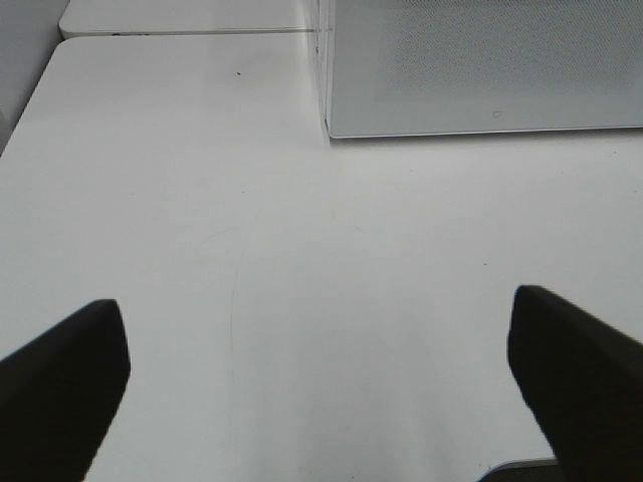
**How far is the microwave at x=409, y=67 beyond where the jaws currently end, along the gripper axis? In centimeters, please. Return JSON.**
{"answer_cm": 39.2}

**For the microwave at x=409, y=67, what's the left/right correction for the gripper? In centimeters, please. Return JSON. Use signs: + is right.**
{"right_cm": 9.1}

